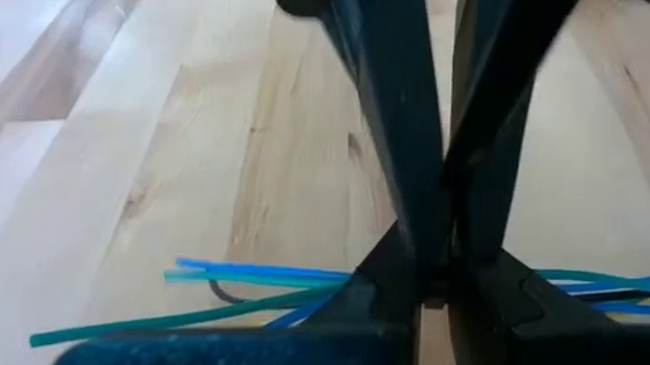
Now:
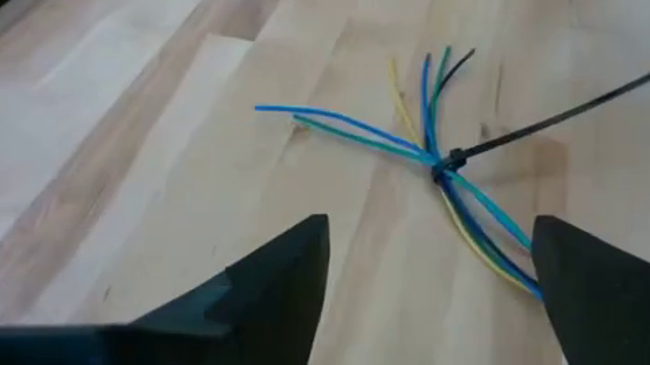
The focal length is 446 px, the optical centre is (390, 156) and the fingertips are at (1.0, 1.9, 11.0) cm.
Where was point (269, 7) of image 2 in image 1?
[81, 81]
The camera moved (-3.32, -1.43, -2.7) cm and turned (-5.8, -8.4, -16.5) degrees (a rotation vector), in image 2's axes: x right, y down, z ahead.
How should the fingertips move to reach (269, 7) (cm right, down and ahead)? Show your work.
In image 1: (81, 81)
Lens distortion: small
Corrected for the turn = (81, 81) rotated by (5.8, 8.4, 16.5) degrees = (198, -30)
Disparity in x = 198 − 269 = -71 px
Pixels from centre = 198 − 390 = -192 px
Depth = (focal length × move right − pixels from centre × move ahead) / disparity = (446 × (-3.32) − (-192) × (-2.7)) / (-71) = (-1480.72 − 518.4) / (-71) = -1999.12 / (-71) = 28.2 cm
Right of the camera = (x − centre x) × depth / focal length = (269 − 390) × 28.2 / 446 = -7.7 cm
Down from the camera = (y − centre y) × depth / focal length = (7 − 156) × 28.2 / 446 = -9.4 cm
Offset = (right, down, depth) − fingertips = (-7.7, -9.4, 28.2) − (1.0, 1.9, 11.0) = (-8.7, -11.3, 17.2) cm
Is that point where the fingertips would close? no
